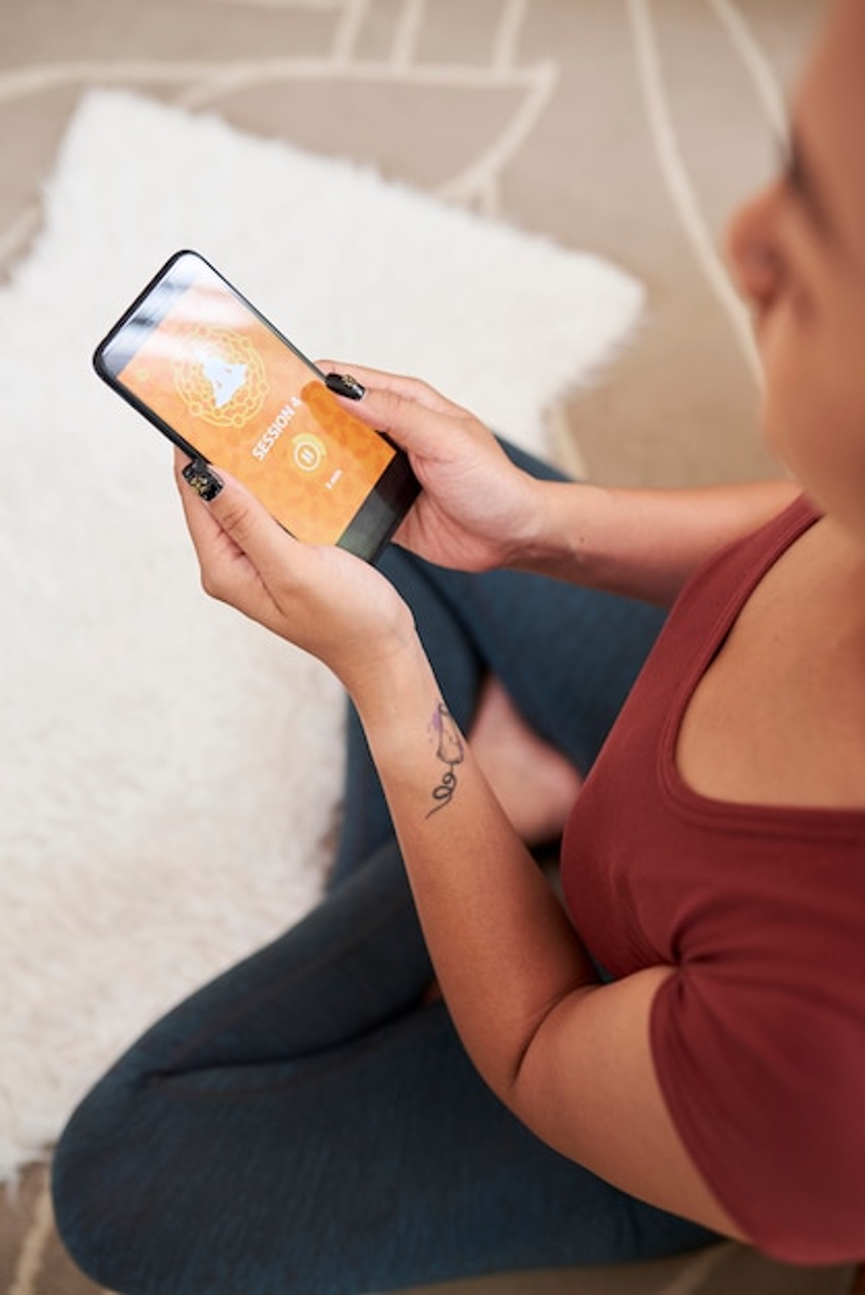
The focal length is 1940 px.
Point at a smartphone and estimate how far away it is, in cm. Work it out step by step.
Location: (255, 408)
Edge pixels: (135, 300), (392, 532)
Size in the image = √((392 − 135)² + (532 − 300)²) = 346 px
Actual size ≈ 13.5 cm
Depth = focal length × actual size / size in the image = 1940 × 13.5 / 346 = 75.7 cm
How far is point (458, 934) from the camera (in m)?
0.742
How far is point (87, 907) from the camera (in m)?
1.015
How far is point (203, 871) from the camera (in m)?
1.030
